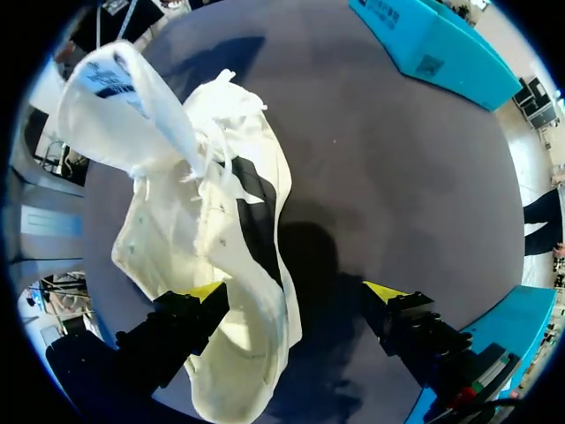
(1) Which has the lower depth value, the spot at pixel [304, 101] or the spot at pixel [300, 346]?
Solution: The spot at pixel [300, 346] sits closer.
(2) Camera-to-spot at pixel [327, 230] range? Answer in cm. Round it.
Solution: About 18 centimeters.
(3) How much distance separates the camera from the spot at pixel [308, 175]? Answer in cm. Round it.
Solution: Estimated at 18 centimeters.
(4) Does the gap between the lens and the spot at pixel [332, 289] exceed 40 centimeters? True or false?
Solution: False
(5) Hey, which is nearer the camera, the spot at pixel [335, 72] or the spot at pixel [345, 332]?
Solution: Should be the spot at pixel [345, 332].
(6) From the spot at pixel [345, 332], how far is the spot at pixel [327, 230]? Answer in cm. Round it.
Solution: Somewhere around 11 centimeters.
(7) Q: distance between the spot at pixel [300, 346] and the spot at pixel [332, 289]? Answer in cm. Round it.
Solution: It comes to 8 centimeters.
